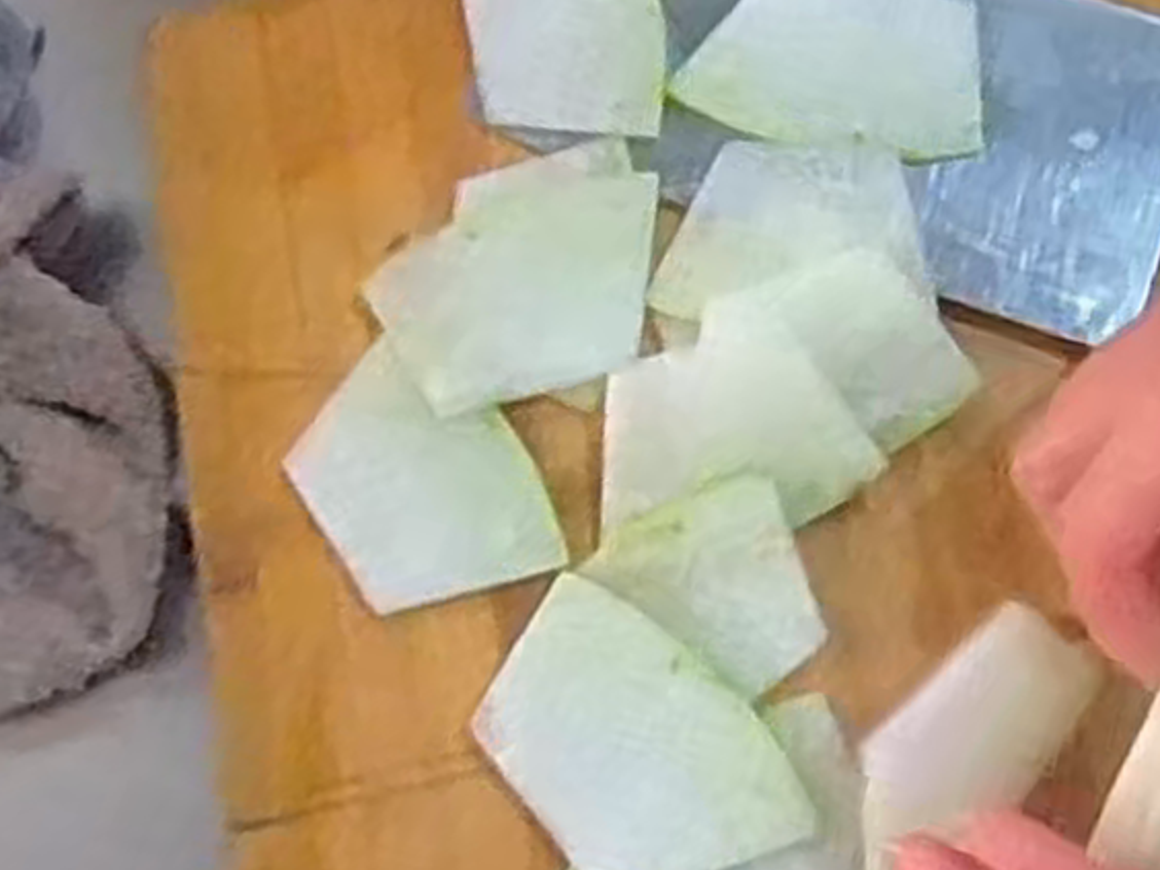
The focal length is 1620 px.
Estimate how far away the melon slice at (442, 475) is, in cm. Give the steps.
Edge pixels: (365, 350), (517, 587)
True span ≈ 7.0 cm
Apparent span = √((517 - 365)² + (587 - 350)²) = 282 px
Depth = focal length × true span / apparent span = 1620 × 7.0 / 282 = 40.2 cm
